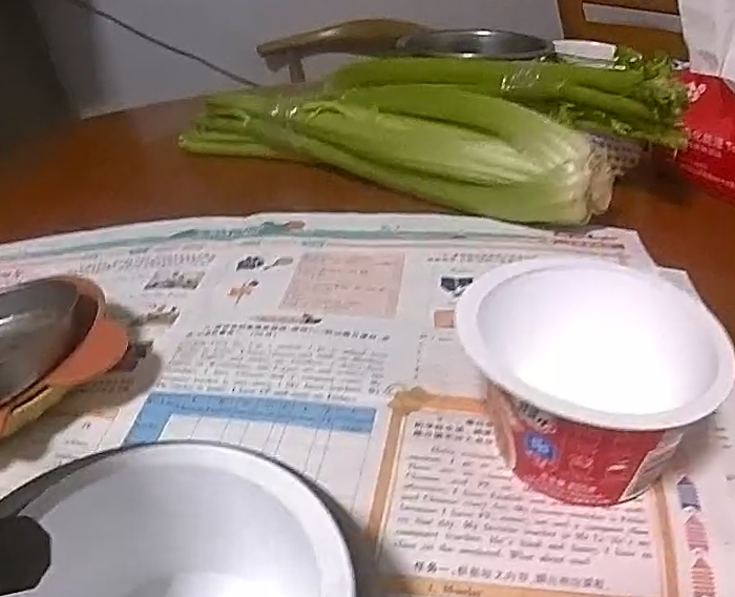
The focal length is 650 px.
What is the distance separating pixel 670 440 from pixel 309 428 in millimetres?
146

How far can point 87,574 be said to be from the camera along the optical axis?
0.169 metres

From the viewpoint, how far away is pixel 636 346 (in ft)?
0.826

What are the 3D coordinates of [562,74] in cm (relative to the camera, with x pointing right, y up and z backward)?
(15.2, 17.0, -44.9)

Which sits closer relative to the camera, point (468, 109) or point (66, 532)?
point (66, 532)

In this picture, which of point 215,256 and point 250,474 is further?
point 215,256

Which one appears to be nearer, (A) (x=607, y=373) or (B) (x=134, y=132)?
(A) (x=607, y=373)

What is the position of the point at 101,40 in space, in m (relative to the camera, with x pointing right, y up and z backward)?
(-0.589, 0.667, -1.410)

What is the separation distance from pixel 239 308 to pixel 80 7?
1.379 m

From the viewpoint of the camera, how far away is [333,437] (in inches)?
10.20

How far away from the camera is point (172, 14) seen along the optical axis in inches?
54.87

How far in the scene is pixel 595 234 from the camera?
0.404 m

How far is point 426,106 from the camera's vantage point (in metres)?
0.457

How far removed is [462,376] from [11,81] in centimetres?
134.4

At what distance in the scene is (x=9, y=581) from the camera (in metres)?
0.124

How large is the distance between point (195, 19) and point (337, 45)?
333 mm

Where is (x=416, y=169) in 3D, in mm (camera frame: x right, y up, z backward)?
(37, 89, -444)

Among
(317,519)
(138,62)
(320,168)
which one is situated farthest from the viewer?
(138,62)

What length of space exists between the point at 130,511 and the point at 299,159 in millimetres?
412

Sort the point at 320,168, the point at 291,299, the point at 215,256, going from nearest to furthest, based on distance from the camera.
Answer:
the point at 291,299
the point at 215,256
the point at 320,168

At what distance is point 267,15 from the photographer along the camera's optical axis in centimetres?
140.6

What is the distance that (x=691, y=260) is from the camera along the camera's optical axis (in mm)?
379

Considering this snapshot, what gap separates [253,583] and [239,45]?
146.5 centimetres
